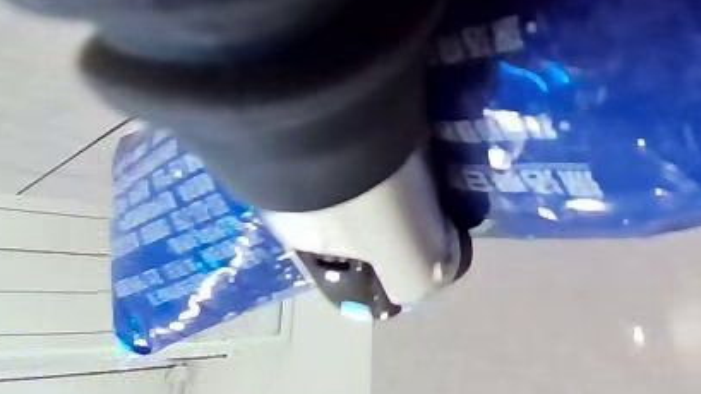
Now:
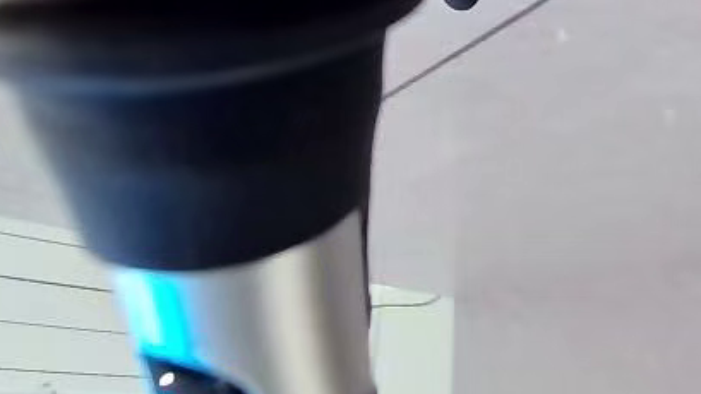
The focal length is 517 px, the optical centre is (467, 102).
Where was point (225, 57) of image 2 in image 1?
on the gripper
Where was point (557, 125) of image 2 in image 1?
hidden
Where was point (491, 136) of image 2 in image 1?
hidden
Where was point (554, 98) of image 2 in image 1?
hidden
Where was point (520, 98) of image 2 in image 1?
hidden
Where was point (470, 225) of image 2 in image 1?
hidden
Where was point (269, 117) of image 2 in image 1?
on the gripper
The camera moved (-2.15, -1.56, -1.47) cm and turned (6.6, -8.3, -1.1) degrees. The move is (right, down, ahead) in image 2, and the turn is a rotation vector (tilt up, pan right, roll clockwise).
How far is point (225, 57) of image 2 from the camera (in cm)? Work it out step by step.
In image 1: it moves with the camera, so can't triangulate
Depth ~ 5.8 cm
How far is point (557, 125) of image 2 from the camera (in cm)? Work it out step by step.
In image 1: hidden, so can't triangulate
Depth ~ 77.0 cm
